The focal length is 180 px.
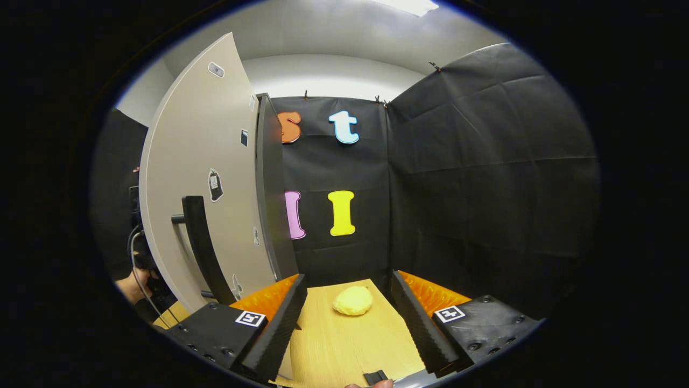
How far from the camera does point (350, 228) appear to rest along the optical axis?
3.437ft

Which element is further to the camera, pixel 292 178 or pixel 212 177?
pixel 292 178

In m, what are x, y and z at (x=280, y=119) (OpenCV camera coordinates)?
(-0.399, -0.549, 0.901)

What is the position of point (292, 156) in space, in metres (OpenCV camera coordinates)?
(-0.307, -0.276, 0.932)

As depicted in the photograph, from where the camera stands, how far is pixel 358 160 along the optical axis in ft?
3.49

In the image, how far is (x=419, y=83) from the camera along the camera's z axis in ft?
2.30

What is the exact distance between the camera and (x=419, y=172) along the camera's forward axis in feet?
2.76

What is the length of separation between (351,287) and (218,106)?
792 millimetres

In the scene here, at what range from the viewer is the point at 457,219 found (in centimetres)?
60.8

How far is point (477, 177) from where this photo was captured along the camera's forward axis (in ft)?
1.64

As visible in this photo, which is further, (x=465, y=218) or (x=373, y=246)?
(x=373, y=246)

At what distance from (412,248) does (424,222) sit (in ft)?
0.67

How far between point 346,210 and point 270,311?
96.7cm

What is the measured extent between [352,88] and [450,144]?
973 mm

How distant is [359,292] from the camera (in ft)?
1.95

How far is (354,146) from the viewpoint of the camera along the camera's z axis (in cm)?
105.6

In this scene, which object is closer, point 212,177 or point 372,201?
point 212,177
